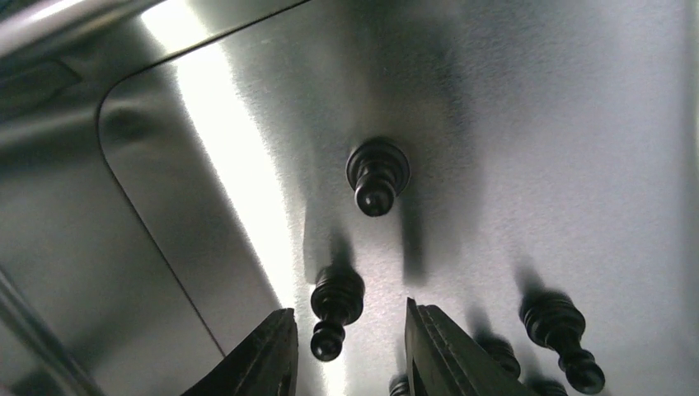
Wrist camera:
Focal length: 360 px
Length of the black pawn @ x=338, y=293 (longest side)? Reply in plain English. close to 2.6 centimetres
I need the width of the black pawn @ x=338, y=293. Reply in plain English. I'd say 1.3 centimetres.
